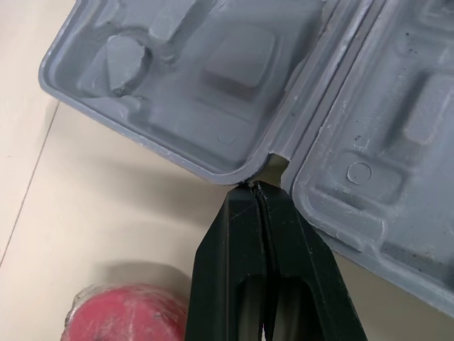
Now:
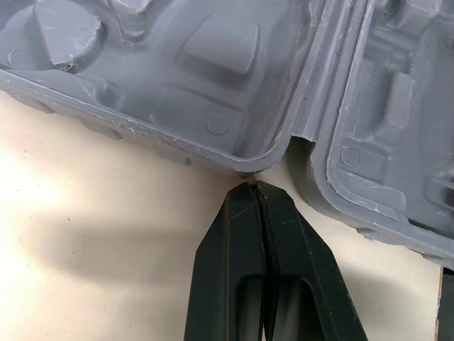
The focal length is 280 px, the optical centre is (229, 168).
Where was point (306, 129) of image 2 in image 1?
moved
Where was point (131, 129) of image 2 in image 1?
moved
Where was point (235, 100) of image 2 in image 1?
moved
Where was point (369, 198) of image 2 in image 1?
moved
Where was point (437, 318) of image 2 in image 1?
out of view
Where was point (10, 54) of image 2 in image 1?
moved
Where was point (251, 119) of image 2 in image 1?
moved
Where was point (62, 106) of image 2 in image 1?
moved
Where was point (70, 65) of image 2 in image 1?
moved
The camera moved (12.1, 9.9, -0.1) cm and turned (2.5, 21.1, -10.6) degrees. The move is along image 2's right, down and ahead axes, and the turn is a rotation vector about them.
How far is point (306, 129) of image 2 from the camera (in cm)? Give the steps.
Same point in image 1: it moved, so can't triangulate
Depth by eye ~ 9.3 cm
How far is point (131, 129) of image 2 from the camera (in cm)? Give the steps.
Same point in image 1: it moved, so can't triangulate
Depth by eye ~ 8.6 cm
